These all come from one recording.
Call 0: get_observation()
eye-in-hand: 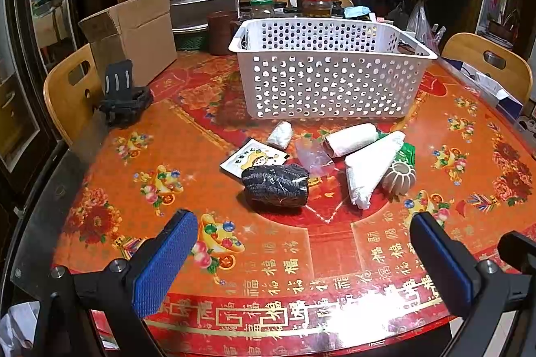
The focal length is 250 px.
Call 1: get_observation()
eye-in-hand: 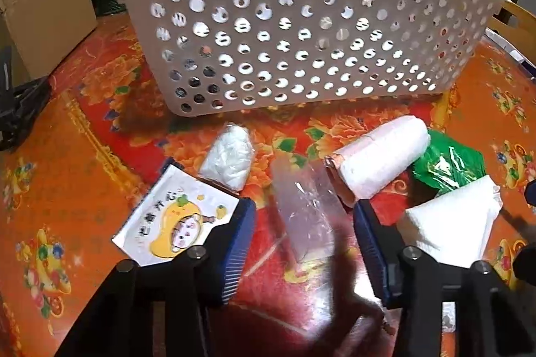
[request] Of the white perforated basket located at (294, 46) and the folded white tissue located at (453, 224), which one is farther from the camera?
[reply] The white perforated basket.
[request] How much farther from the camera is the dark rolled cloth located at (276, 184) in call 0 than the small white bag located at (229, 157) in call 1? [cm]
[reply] 13 centimetres.
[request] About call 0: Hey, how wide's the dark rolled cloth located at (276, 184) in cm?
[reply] 5 centimetres.
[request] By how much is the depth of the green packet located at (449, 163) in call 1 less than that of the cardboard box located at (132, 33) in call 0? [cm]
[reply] 28 centimetres.
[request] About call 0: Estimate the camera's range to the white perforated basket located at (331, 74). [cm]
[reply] 37 centimetres.
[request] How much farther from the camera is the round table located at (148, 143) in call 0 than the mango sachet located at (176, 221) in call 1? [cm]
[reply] 25 centimetres.
